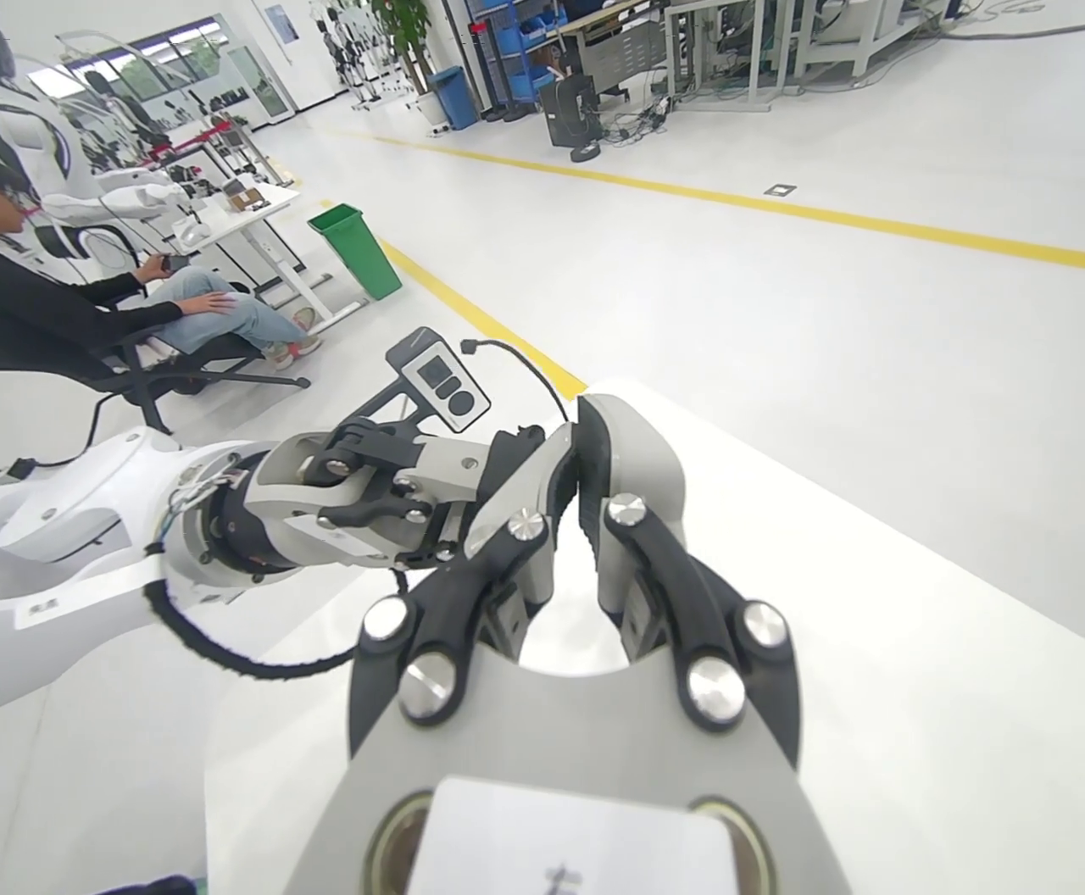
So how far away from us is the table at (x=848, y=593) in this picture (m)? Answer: 0.31 m
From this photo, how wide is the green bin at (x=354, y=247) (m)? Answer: 0.23 m
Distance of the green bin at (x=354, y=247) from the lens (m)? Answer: 2.10 m
